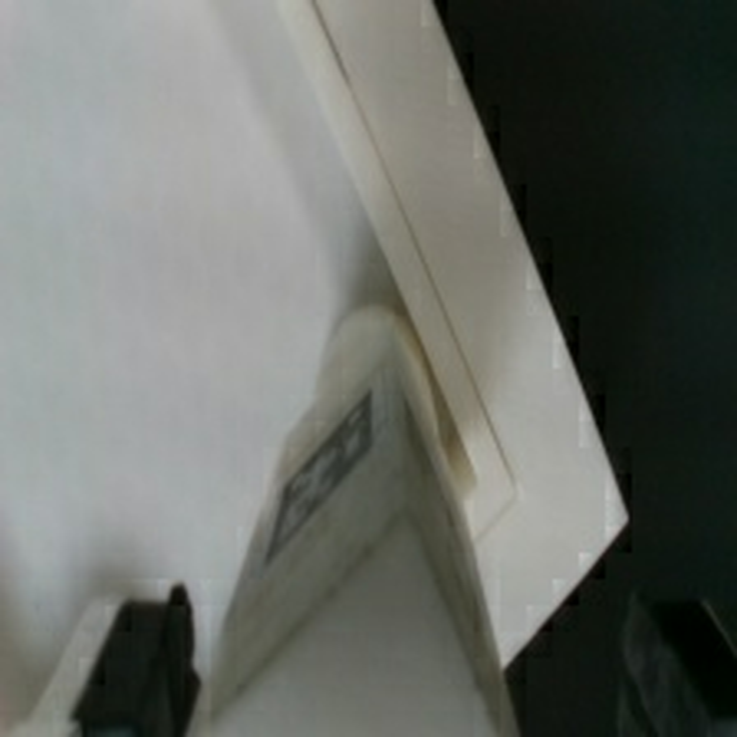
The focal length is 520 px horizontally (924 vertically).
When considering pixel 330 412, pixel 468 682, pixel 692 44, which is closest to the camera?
pixel 468 682

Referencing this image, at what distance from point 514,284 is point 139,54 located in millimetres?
102

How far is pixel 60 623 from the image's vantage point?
159mm

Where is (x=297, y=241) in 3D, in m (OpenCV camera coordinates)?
(-0.021, -0.019, 0.143)

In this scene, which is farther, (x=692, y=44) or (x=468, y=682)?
(x=692, y=44)

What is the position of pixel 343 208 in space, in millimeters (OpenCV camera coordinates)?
(-8, -24, 142)

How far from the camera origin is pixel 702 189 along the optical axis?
0.471 ft

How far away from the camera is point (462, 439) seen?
0.409 feet

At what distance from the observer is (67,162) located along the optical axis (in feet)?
0.464

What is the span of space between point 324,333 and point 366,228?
2.1 cm

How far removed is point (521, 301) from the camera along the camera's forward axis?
120 millimetres

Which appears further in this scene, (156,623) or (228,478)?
(228,478)

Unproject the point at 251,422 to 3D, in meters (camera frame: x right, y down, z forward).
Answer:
(-0.035, 0.010, 0.150)

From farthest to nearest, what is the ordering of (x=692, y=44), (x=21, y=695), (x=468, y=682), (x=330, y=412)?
1. (x=21, y=695)
2. (x=692, y=44)
3. (x=330, y=412)
4. (x=468, y=682)

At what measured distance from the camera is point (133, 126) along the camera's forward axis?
0.140 meters

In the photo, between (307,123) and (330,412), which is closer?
(330,412)

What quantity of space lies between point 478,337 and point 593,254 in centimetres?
4.6

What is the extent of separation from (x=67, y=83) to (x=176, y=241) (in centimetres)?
3.6

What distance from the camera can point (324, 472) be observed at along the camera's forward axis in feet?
0.280

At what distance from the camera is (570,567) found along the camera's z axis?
0.129 m

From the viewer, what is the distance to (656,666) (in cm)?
7.7

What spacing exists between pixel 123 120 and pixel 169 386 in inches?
1.67

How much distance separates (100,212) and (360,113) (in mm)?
77
